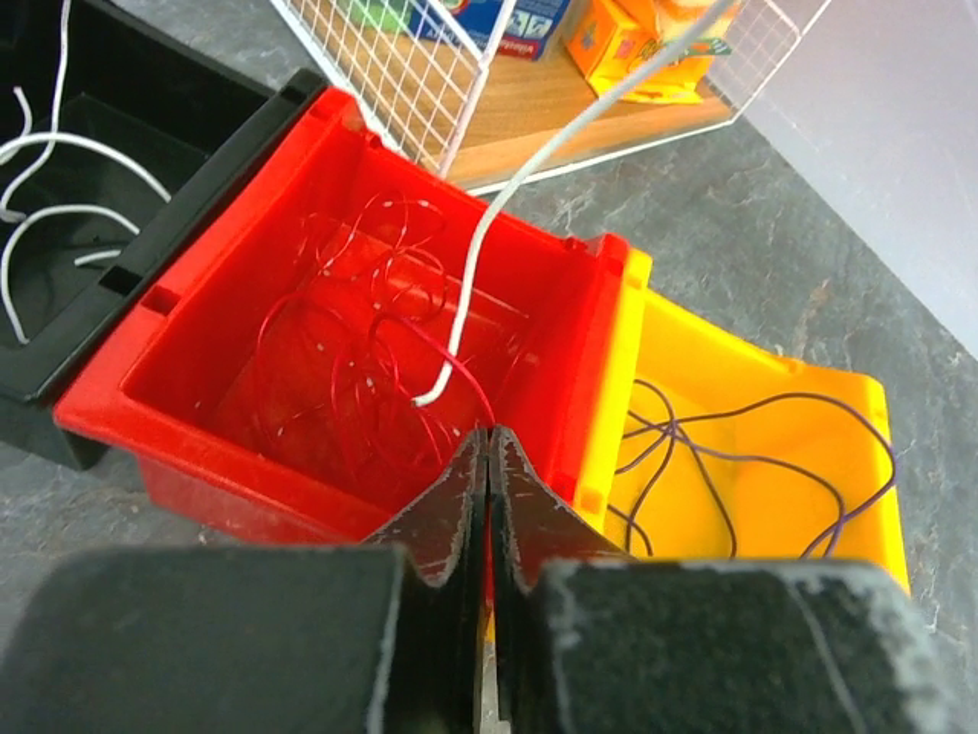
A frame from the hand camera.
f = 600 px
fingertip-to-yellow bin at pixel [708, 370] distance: 166 mm.
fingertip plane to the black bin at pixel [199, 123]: 162 mm.
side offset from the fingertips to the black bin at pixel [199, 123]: 124 mm left.
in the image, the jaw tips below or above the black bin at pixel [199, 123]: Below.
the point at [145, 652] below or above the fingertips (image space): Below.
